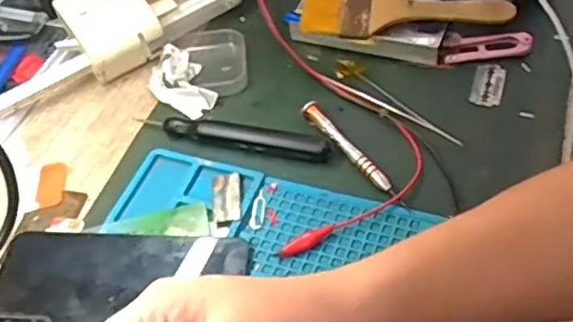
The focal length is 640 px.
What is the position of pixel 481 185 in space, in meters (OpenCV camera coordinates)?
(0.133, 0.017, 0.422)

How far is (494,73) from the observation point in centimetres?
48.1

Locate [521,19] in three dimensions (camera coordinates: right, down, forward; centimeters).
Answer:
(18.3, -11.1, 48.0)

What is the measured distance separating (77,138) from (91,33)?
8.0 centimetres

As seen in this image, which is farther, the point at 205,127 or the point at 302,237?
the point at 205,127

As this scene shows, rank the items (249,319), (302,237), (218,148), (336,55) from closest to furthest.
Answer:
(249,319) < (302,237) < (218,148) < (336,55)

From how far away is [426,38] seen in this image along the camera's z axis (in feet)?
1.59

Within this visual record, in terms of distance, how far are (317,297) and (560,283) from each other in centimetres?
13.5

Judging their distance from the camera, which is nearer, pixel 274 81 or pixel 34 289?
pixel 34 289

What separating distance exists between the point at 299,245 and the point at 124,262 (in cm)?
11.1

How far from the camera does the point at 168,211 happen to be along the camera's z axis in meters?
0.44

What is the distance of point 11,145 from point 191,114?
5.45 inches

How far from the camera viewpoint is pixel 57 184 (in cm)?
47.7

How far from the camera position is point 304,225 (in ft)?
1.38

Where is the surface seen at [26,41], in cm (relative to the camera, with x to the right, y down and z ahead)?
(-21.4, -9.9, 55.4)

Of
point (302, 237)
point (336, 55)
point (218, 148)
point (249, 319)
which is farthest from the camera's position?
point (336, 55)

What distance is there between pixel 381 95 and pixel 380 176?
7.9 cm

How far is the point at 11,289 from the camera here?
41.3cm

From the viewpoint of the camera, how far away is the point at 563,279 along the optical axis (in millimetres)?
318

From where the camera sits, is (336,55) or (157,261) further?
(336,55)

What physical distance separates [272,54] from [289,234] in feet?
0.56

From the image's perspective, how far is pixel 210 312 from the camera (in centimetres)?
26.6

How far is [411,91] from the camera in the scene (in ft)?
1.55
